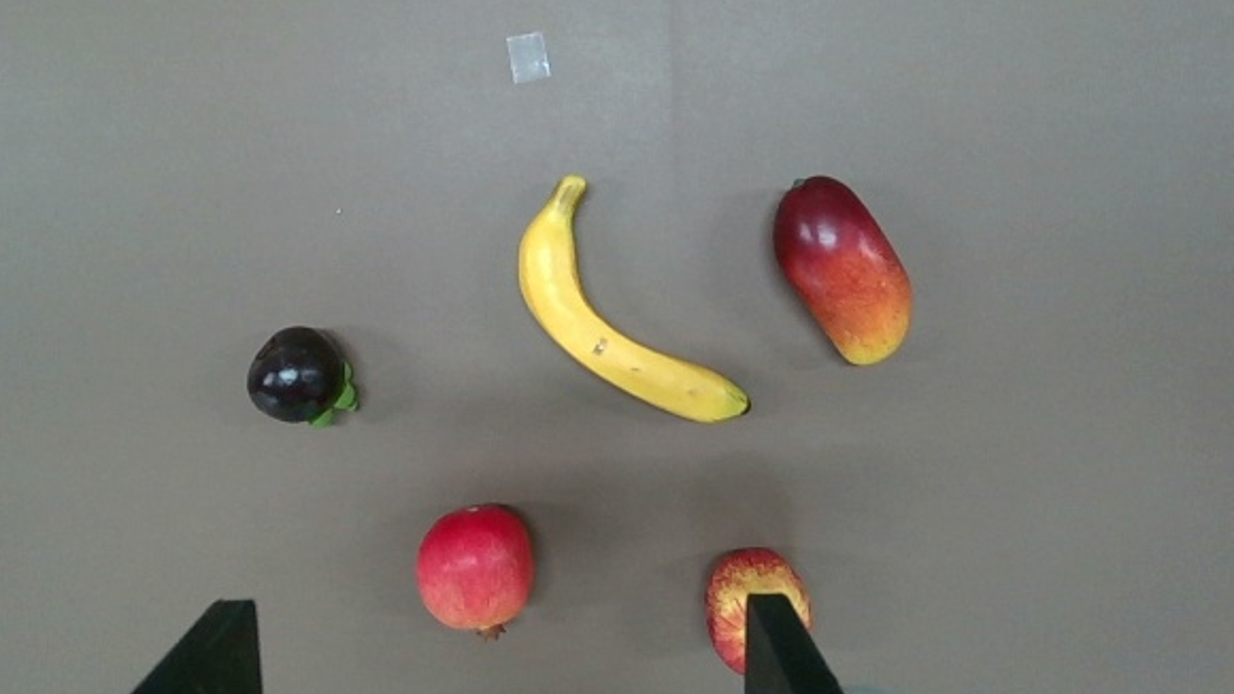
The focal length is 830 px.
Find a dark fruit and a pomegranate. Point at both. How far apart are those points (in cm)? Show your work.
Dark fruit: at (301, 373), depth ≈ 52.1 cm
Pomegranate: at (475, 560), depth ≈ 51.5 cm
Gap across the image ≈ 16.1 cm
Depth gap = 52.1 − 51.5 = 0.6 cm
Distance = √(gap across the image² + depth gap²) = √(16.1² + 0.6²) = 16.1 cm
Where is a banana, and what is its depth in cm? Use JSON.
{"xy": [684, 388], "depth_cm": 51.8}
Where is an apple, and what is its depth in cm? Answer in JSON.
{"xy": [754, 569], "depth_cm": 52.7}
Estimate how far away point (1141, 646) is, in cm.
55.5
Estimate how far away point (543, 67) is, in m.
0.535
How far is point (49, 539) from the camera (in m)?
0.603
